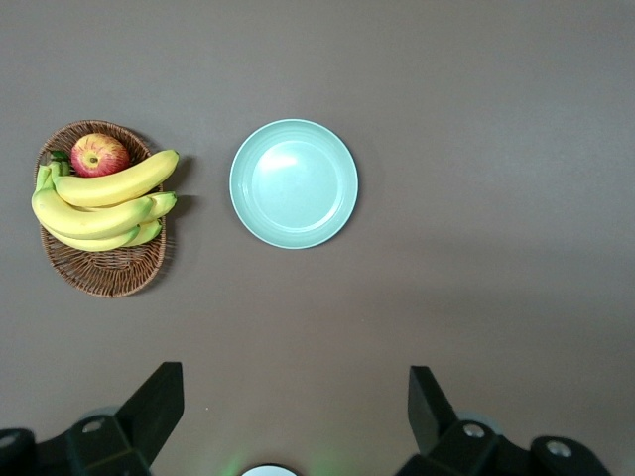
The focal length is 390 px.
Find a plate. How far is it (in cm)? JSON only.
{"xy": [294, 173], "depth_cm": 60.7}
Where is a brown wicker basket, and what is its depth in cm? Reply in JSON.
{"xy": [115, 273], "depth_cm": 64.1}
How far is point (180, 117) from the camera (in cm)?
60.4
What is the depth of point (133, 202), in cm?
54.2
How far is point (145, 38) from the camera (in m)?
0.586
